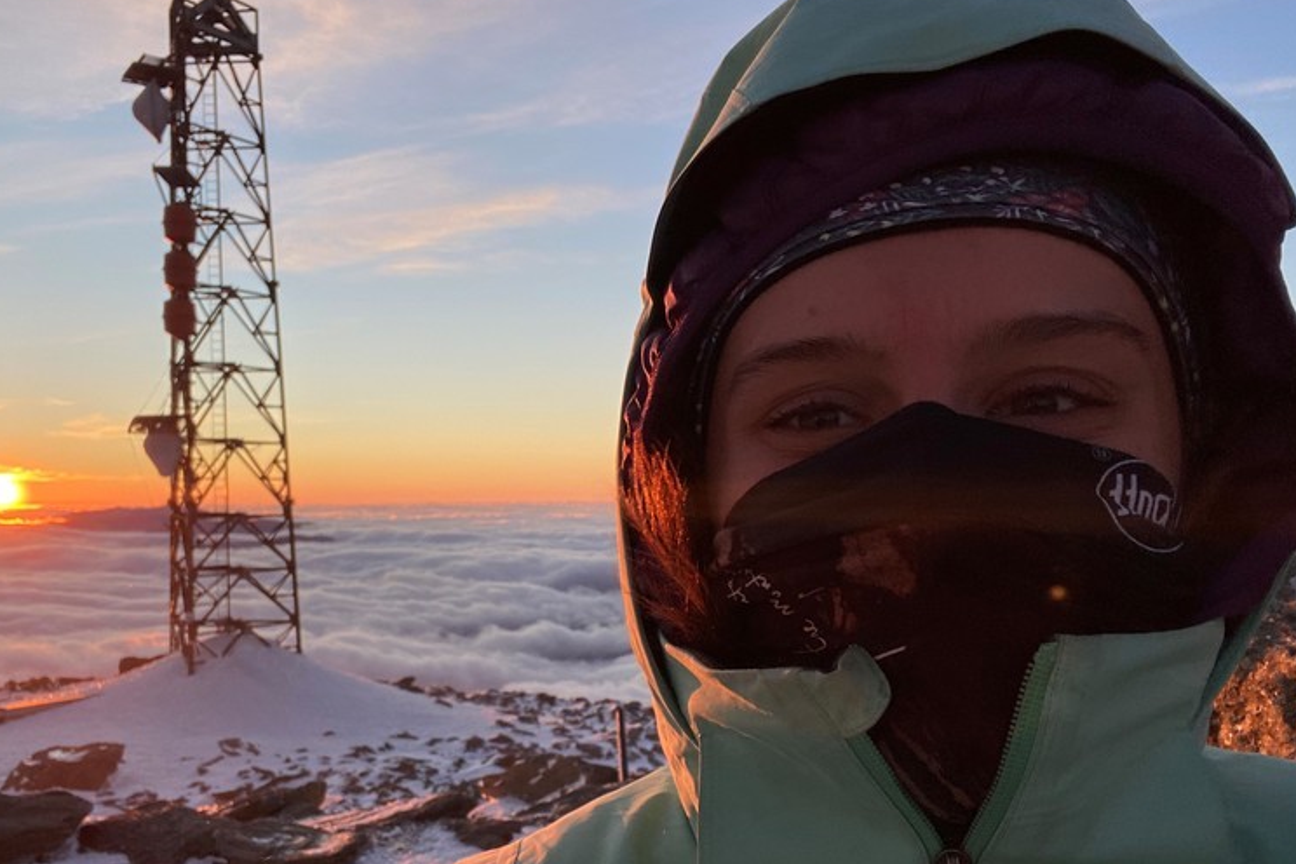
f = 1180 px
> How wide must the gripper open to fit around the dark face mask? Roughly is fine. Don't use digits.
one hundred fifty-five millimetres
> What's the distance to the dark face mask from the camera position? Roughly is fine. Don't use digits.
three hundred eighty-two millimetres
